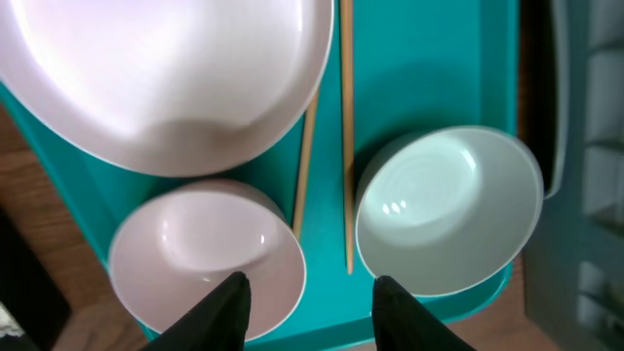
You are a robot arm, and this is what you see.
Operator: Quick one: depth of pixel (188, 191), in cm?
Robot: That's 19.6 cm.
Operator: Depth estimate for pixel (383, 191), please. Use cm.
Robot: It's about 22.9 cm away.
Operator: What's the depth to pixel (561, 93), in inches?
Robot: 7.2 in from the camera.
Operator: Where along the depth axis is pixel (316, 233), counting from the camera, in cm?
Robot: It's 24.5 cm away.
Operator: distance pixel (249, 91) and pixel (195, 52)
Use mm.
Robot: Around 38 mm.
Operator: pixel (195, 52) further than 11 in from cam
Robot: nope
